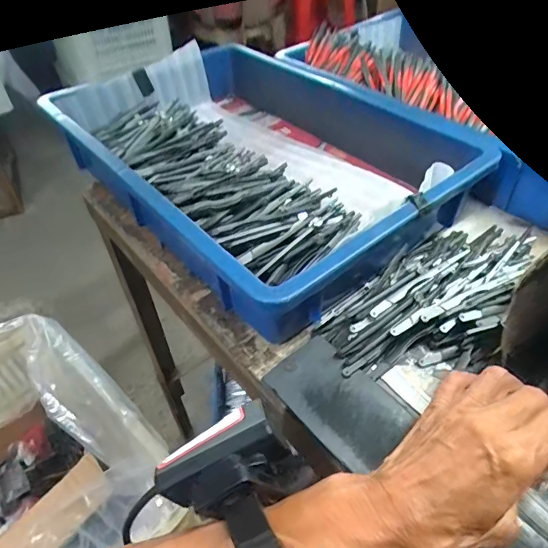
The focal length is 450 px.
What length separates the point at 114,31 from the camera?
1178 millimetres

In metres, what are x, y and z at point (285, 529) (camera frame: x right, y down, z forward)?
(0.006, 0.124, 0.219)

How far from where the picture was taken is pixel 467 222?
453 millimetres

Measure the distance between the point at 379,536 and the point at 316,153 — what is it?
0.426 metres

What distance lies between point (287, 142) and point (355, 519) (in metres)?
0.447

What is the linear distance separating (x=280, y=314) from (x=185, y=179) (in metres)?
0.153

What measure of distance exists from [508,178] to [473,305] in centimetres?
16.9

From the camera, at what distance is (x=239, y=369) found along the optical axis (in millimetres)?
349

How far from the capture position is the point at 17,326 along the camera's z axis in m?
0.738

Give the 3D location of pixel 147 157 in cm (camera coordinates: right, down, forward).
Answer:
(-12.2, -11.3, 43.5)

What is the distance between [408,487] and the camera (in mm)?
215

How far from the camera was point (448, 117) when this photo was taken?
0.496 metres

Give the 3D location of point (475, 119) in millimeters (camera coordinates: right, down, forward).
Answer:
(217, -167, 487)

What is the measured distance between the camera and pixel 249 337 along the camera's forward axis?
0.366 meters

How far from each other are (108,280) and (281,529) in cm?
112.0

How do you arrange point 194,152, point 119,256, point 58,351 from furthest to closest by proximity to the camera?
point 58,351 > point 119,256 > point 194,152

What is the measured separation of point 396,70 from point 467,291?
31.8 centimetres

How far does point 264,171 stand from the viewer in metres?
0.409

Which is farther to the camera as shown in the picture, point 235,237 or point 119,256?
point 119,256

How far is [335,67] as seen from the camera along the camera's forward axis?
580mm

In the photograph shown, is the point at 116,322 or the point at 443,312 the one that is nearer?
the point at 443,312

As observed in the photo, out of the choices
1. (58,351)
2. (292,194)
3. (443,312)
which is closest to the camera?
(443,312)
